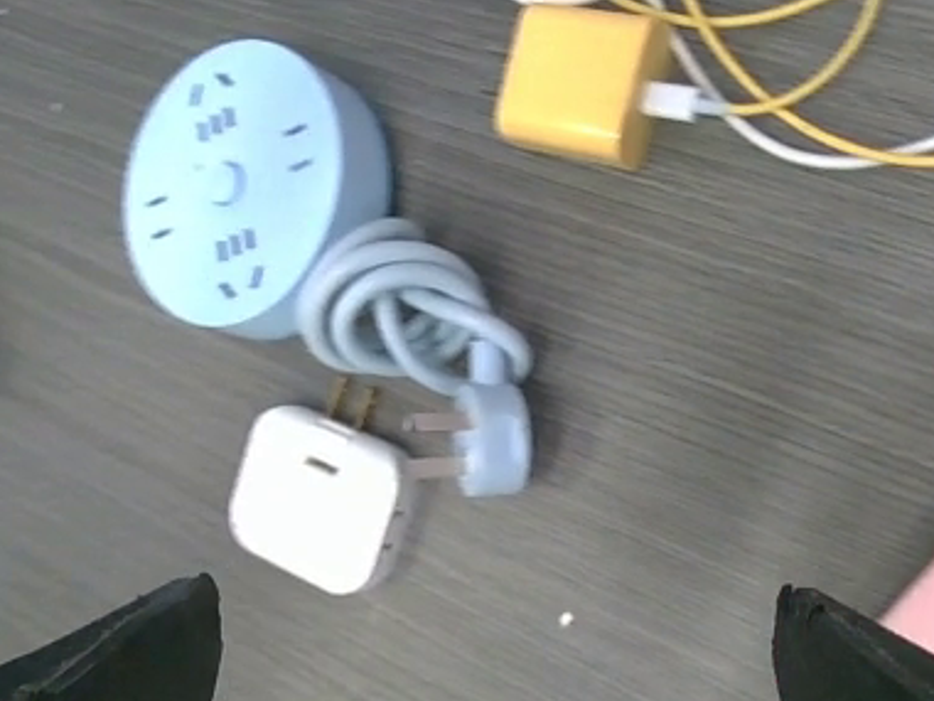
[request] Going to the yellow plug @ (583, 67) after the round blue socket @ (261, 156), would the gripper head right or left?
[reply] Right.
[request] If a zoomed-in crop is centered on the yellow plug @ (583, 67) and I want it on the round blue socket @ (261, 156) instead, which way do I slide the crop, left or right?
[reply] Left.
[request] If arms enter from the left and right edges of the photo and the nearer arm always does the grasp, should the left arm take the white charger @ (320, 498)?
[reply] Yes.
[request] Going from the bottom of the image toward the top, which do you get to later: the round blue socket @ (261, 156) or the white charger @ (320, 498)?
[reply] The round blue socket.
